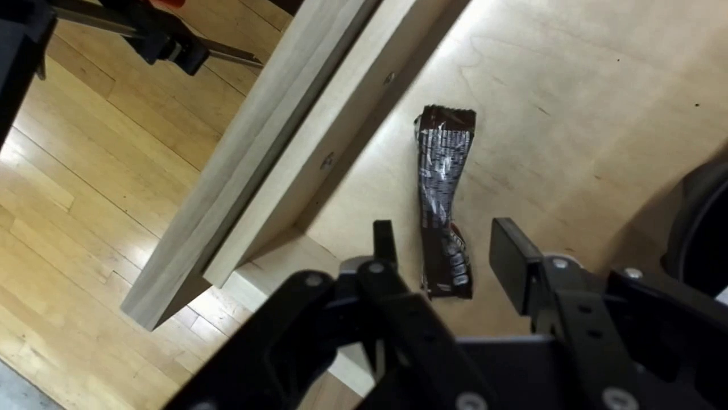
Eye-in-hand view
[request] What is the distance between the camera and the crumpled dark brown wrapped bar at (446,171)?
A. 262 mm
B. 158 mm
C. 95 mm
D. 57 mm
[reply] A
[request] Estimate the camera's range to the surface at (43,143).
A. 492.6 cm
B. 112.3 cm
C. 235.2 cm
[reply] B
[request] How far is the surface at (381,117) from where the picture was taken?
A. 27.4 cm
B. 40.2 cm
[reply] A
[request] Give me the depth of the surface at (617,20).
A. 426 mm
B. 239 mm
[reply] B
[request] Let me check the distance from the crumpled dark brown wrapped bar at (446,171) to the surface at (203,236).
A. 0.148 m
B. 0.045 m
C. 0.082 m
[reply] A
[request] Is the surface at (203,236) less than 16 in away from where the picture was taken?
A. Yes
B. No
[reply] A
